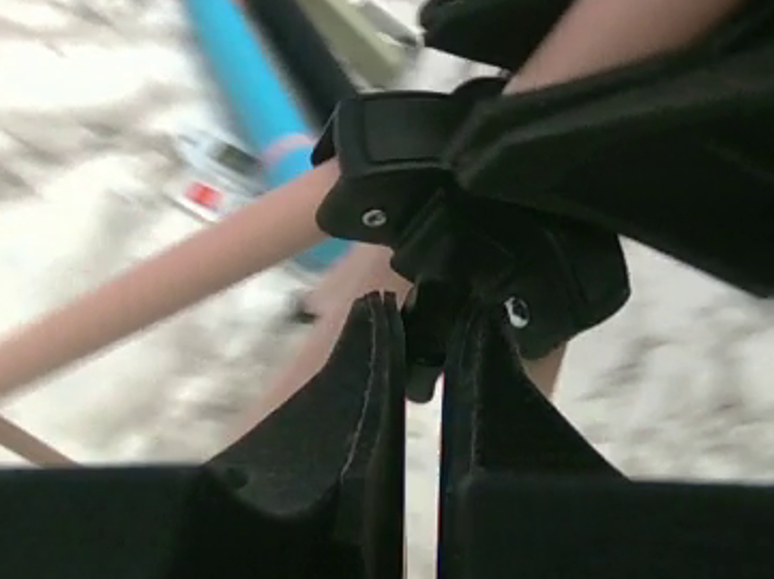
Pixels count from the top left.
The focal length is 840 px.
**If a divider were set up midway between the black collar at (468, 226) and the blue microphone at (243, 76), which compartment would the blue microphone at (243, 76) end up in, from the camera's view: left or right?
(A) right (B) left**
(B)

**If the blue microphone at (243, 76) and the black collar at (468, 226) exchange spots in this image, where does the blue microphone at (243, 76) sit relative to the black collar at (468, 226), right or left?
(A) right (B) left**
(A)

